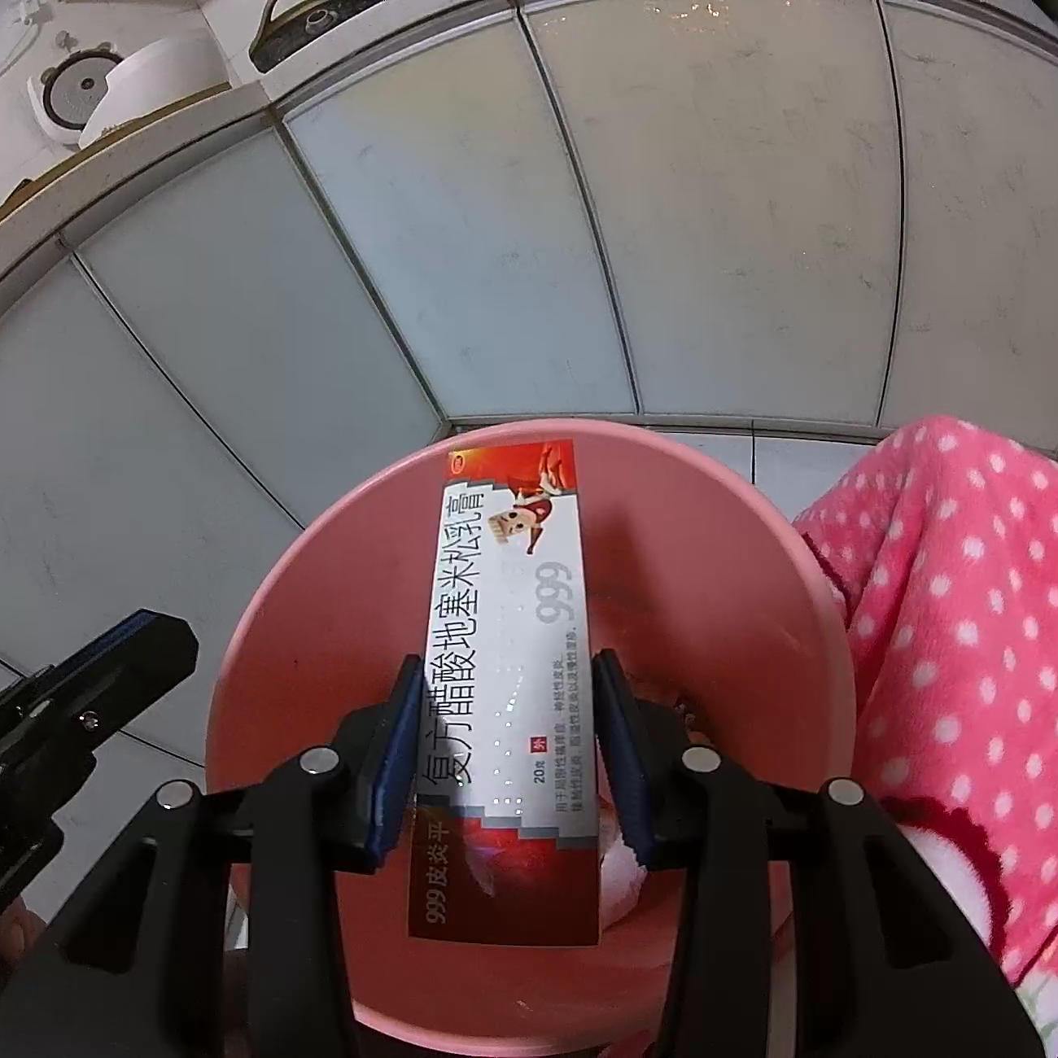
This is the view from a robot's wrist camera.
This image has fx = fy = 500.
How much jaw opening does the long red-and-white cardboard ointment box require? Reply in plain English.
It's about 1.4 inches across.
Measure how far the round pink plastic basin seen at column 793, row 562 and the long red-and-white cardboard ointment box seen at column 508, row 676 are from each other. Reply in plain English.
Somewhere around 3.4 inches.
Which of the two, the long red-and-white cardboard ointment box or the round pink plastic basin, is further from the camera? Reply in plain English.
That's the round pink plastic basin.
